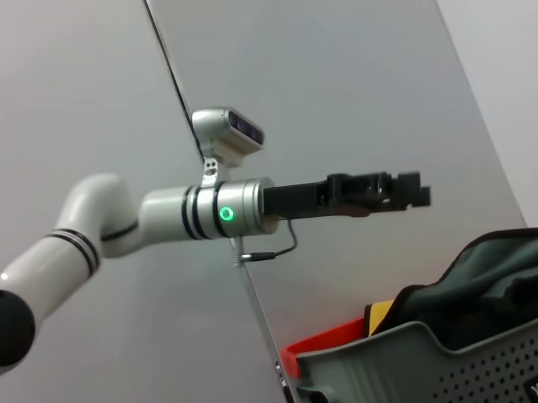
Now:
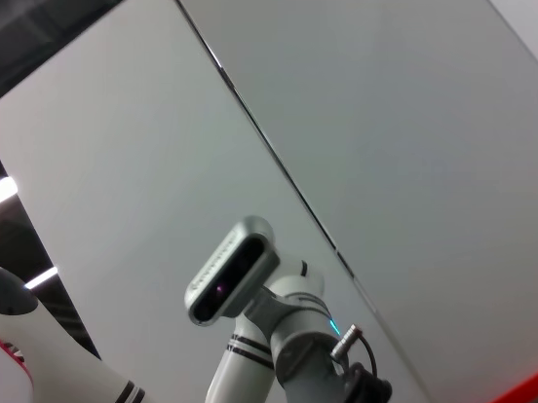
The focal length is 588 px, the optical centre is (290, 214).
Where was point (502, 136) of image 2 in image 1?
[386, 81]
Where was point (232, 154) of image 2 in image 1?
[103, 17]
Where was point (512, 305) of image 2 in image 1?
[357, 244]
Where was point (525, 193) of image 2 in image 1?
[395, 141]
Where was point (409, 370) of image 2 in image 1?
[243, 288]
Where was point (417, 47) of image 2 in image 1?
out of view
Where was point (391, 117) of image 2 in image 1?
[285, 30]
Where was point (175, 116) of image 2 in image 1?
out of view
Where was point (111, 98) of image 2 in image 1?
out of view
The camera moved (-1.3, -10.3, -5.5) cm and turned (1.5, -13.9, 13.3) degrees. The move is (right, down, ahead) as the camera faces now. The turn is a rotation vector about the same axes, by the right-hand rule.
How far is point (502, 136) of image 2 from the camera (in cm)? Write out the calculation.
Match in image 1: (386, 81)
Lens distortion: small
Corrected for the turn = (386, 81) rotated by (-1.5, 13.9, -13.3) degrees = (504, 52)
Disparity in y = 52 - 136 = -84 px
Pixels from centre = 52 - 214 = -162 px
Depth = (focal length × move down - pixels from centre × move ahead) / disparity = (588 × (-10.3) - (-162) × (-5.5)) / (-84) = (-6056.4 - 891) / (-84) = -6947.4 / (-84) = 82.7 cm
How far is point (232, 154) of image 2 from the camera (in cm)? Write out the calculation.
Match in image 1: (103, 17)
Lens distortion: small
Corrected for the turn = (103, 17) rotated by (-1.5, 13.9, -13.3) degrees = (216, 73)
Disparity in y = 73 - 154 = -81 px
Pixels from centre = 73 - 214 = -141 px
Depth = (focal length × move down - pixels from centre × move ahead) / disparity = (588 × (-10.3) - (-141) × (-5.5)) / (-81) = (-6056.4 - 775.5) / (-81) = -6831.9 / (-81) = 84.3 cm
